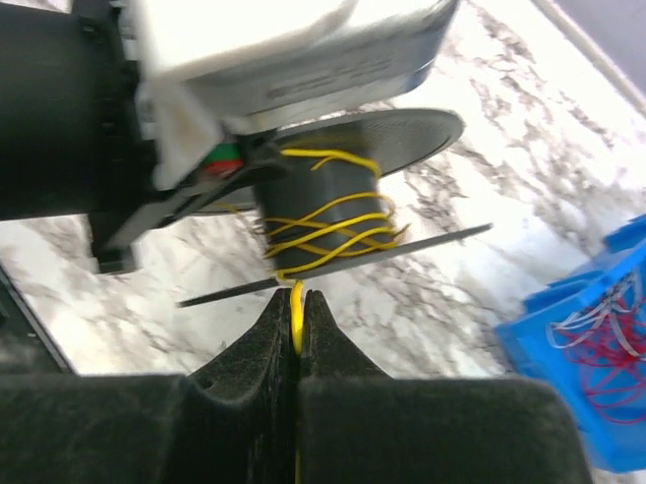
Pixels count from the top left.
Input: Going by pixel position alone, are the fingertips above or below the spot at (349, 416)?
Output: The fingertips appear above the spot at (349, 416) in the image.
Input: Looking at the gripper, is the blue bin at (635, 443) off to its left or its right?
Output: Should be right.
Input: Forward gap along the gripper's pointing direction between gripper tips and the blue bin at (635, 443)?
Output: I'd say 2.8 centimetres.
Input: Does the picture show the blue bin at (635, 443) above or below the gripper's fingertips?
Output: In the picture, the blue bin at (635, 443) is below the gripper's fingertips.
